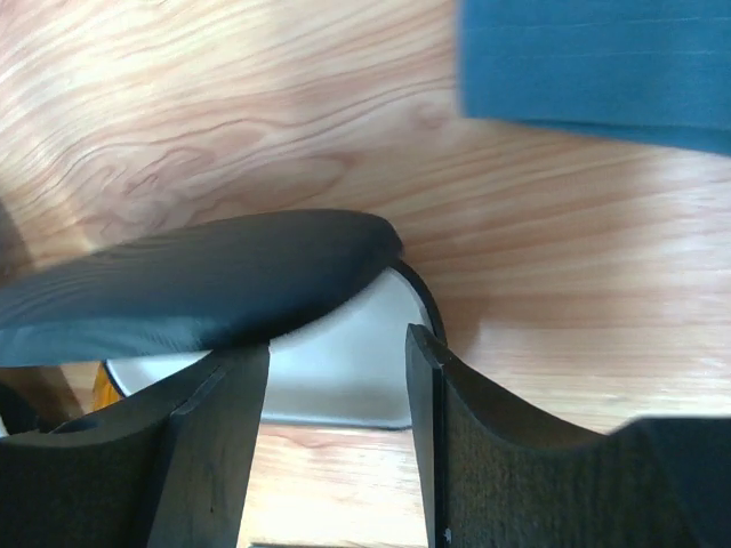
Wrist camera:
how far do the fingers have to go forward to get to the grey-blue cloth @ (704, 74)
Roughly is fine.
12 mm forward.
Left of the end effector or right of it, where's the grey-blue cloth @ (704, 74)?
Pretty sure it's right.
